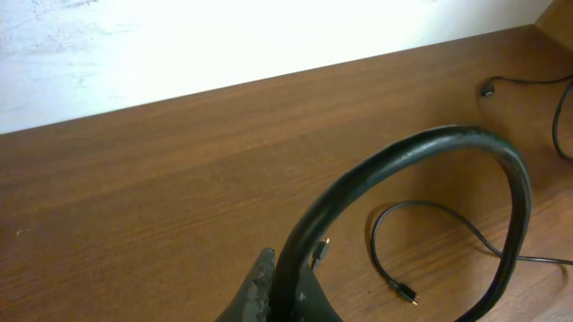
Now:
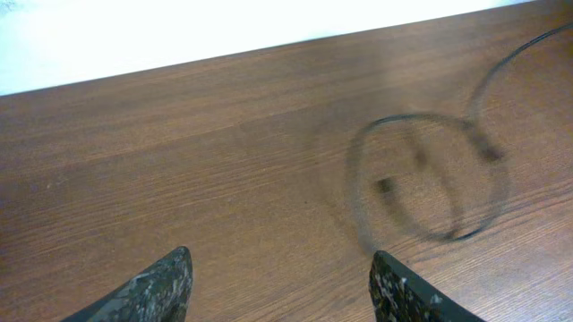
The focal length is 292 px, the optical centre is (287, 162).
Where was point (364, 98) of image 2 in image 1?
[337, 129]
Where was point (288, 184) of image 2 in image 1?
[267, 217]
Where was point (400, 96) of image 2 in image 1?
[370, 125]
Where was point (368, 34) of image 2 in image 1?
[337, 68]
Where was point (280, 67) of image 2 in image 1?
[255, 102]
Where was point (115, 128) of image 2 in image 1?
[91, 169]
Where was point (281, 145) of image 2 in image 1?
[258, 178]
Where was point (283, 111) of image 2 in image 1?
[259, 145]
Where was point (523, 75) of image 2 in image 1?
[480, 101]
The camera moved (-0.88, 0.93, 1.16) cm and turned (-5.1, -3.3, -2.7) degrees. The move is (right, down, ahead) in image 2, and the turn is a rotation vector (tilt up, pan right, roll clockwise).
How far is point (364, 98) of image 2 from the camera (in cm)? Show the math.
Same point in image 1: (337, 129)
Lens distortion: small
With the camera's turn undone = (337, 129) rotated by (5.1, 3.3, 2.7) degrees = (358, 105)
Disparity in y = 105 - 98 = 7 px, too small to triangulate
Estimated depth ~ 48.6 cm
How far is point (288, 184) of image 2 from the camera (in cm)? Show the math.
Same point in image 1: (267, 217)
Lens distortion: small
With the camera's turn undone = (267, 217) rotated by (5.1, 3.3, 2.7) degrees = (282, 190)
Disparity in x = 282 - 288 = -6 px, too small to triangulate
Estimated depth ~ 39.5 cm
